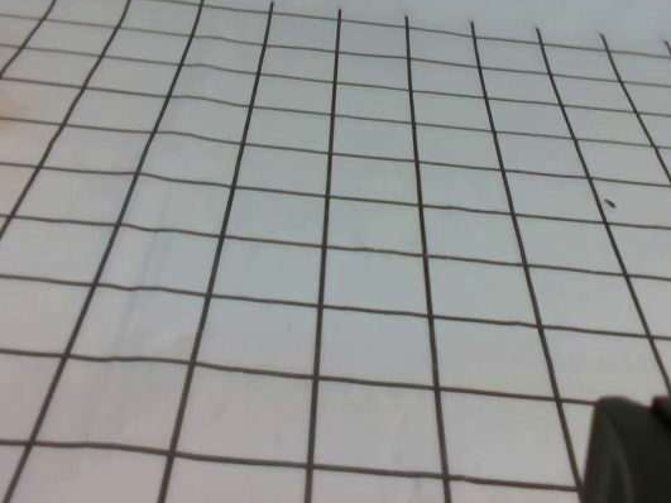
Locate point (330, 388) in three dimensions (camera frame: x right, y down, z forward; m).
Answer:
(-0.002, 0.060, 0.335)

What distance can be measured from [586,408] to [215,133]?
0.258 m

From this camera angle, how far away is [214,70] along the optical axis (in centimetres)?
50.9

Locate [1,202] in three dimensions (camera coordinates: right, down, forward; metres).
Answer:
(-0.171, -0.025, 0.393)

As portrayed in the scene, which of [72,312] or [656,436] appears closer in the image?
[656,436]

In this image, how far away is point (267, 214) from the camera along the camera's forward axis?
40.8cm

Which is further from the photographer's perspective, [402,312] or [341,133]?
[341,133]

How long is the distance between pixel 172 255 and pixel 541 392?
0.188 m

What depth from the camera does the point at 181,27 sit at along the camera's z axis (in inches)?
21.48

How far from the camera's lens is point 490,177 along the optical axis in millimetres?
458

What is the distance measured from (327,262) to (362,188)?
65 millimetres

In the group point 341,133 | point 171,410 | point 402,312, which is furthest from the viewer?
point 341,133

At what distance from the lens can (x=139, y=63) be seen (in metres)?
0.504

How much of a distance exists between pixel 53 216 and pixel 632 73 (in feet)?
1.405

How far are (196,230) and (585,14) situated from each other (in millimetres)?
378

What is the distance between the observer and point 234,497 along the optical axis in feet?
0.974

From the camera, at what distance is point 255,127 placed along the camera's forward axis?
467 mm

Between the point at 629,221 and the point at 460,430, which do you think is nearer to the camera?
the point at 460,430

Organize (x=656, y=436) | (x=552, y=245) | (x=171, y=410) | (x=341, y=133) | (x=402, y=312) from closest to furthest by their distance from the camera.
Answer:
(x=656, y=436)
(x=171, y=410)
(x=402, y=312)
(x=552, y=245)
(x=341, y=133)

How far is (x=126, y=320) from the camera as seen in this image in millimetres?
349

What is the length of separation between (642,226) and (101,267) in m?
0.299

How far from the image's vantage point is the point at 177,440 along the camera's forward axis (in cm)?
31.0

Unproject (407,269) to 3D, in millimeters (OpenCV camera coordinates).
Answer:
(37, 9, 391)
